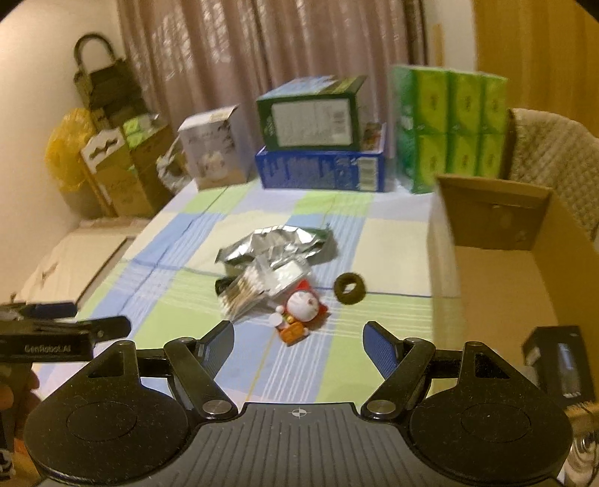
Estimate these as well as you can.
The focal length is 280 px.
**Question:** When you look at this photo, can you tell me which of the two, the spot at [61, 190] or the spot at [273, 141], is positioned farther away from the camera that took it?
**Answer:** The spot at [61, 190]

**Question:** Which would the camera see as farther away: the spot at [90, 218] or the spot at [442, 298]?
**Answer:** The spot at [90, 218]

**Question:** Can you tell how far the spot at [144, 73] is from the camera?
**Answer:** Approx. 143.0 cm

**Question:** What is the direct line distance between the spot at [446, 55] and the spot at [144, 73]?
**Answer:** Approx. 186.9 cm

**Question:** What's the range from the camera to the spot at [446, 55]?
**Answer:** Approx. 63.8 cm

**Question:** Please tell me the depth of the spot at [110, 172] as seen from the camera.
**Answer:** Approx. 107.3 cm

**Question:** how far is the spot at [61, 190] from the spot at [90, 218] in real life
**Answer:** Approx. 28.0 cm

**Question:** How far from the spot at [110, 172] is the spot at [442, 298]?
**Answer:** Approx. 139.9 cm

